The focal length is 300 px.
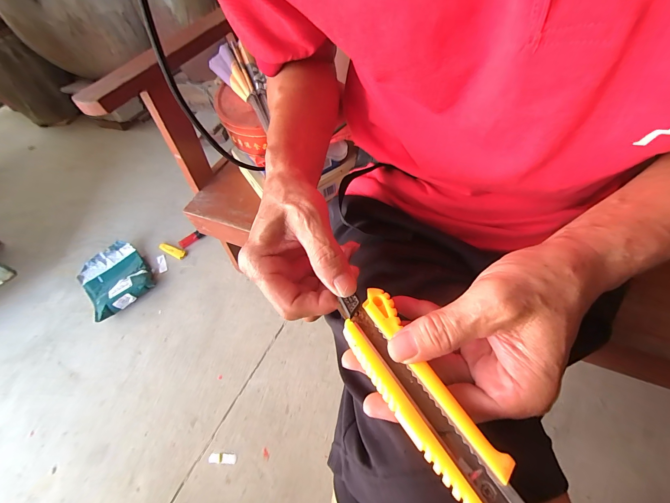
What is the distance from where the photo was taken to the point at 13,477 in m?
0.701

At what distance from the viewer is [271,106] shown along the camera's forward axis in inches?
13.55

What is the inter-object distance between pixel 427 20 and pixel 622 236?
17.2 cm

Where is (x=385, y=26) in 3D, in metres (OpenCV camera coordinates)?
(0.033, -0.146, 0.193)

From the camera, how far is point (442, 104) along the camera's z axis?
0.254 m

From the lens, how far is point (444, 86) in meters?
0.229

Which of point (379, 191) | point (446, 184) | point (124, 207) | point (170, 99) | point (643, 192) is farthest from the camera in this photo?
point (124, 207)

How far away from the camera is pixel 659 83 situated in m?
0.161

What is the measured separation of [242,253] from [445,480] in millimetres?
187

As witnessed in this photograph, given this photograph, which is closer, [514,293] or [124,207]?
[514,293]

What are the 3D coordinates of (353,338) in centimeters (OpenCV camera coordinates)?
(1.2, 5.7, 19.6)

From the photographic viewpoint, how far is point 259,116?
19.75 inches

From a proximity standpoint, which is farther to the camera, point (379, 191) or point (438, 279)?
point (379, 191)

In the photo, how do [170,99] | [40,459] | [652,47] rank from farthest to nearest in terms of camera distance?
[40,459] → [170,99] → [652,47]

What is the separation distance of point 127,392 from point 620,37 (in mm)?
1090

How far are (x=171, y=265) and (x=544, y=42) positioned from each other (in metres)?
1.171

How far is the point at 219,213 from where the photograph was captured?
69.9 centimetres

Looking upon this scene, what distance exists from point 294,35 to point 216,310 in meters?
0.835

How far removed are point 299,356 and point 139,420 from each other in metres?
0.436

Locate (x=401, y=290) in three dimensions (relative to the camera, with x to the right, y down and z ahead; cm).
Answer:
(5.9, 3.5, 26.4)

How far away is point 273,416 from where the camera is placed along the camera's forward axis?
0.744 meters

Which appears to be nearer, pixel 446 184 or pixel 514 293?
pixel 514 293

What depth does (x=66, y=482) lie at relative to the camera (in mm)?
691
